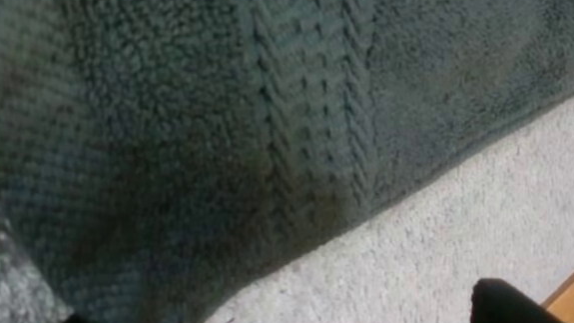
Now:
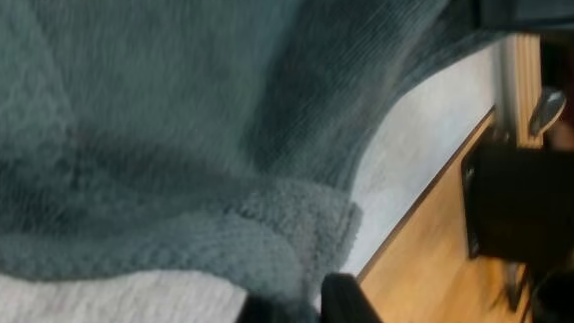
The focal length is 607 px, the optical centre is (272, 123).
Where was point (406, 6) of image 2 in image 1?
out of view
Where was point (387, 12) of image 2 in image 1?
out of view
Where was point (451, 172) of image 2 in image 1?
out of view
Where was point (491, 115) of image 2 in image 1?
out of view
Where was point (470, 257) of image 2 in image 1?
out of view
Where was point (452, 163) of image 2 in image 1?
out of view
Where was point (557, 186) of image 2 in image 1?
out of view
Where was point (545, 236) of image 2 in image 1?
out of view
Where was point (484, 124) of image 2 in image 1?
out of view
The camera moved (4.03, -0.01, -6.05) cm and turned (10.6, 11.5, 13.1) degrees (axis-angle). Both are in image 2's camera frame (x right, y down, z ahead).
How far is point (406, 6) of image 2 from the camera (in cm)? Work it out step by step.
Same point in image 1: out of view, so can't triangulate
Depth by eye ≈ 21.7 cm
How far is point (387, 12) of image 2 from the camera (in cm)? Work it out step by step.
Same point in image 1: out of view, so can't triangulate
Depth by eye ≈ 21.7 cm
